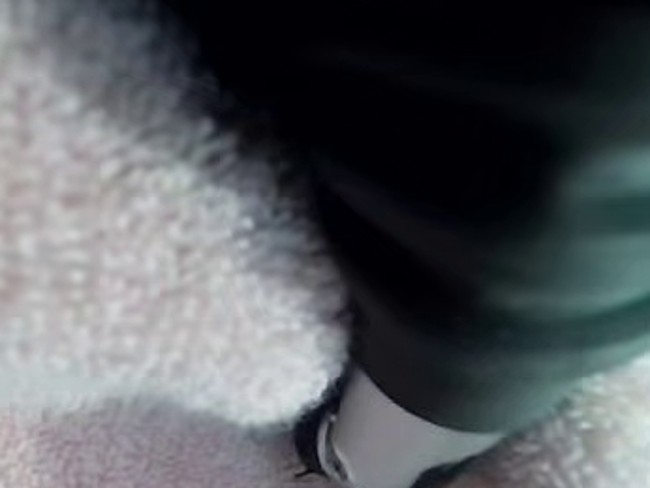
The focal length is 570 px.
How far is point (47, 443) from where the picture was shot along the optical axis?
3.21 inches

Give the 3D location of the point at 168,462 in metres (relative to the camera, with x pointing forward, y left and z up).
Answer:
(0.089, 0.026, -0.036)

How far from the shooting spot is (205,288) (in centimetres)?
7.3

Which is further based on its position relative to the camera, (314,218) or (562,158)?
(314,218)

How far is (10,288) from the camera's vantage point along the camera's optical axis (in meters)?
0.06

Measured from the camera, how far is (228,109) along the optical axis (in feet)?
0.23

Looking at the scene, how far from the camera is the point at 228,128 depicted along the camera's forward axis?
7.1 centimetres

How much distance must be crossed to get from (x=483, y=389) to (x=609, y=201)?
2.9 cm

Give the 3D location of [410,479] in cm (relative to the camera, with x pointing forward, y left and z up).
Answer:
(7.7, -1.1, -3.2)

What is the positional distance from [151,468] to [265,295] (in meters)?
0.04

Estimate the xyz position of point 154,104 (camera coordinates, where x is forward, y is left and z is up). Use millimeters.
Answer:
(66, 20, 16)

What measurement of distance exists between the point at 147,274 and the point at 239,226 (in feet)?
0.04

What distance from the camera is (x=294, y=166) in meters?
0.07

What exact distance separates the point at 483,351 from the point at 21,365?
0.06 metres

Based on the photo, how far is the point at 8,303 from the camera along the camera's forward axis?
6.4 centimetres

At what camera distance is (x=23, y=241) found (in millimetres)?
62

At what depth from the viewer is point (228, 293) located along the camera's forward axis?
0.07 metres

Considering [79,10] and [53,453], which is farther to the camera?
[53,453]

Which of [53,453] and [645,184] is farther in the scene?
[53,453]

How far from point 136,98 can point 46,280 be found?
2.4 cm
